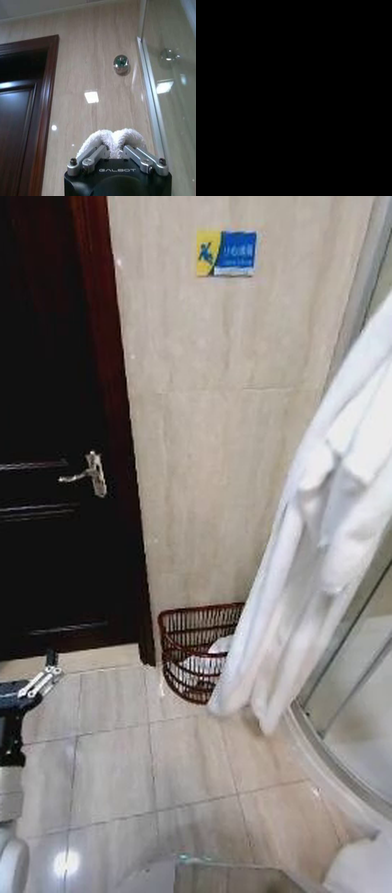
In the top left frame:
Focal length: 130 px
<question>How far into the scene is the surface at (29, 139), counting from the camera?</question>
<answer>80.2 cm.</answer>
<question>The surface at (0, 34): less than 200 cm from camera? True or false?</question>
<answer>True.</answer>
<question>Say how far the surface at (29, 139) is from the surface at (9, 47).</question>
<answer>53.2 cm.</answer>
<question>camera to the surface at (71, 97) distance pls</question>
<answer>74.7 cm.</answer>
<question>Tell me the distance from the camera to the surface at (143, 127).</question>
<answer>61.3 cm.</answer>
<question>How far would I have to move to get from the surface at (143, 127) to the surface at (71, 97) in a straight line?</question>
<answer>40.3 cm.</answer>
<question>Between the surface at (26, 147) and the surface at (9, 47), which is further from where the shot was taken?</question>
<answer>The surface at (9, 47).</answer>
<question>distance from camera to the surface at (48, 129)?</question>
<answer>68.8 cm.</answer>
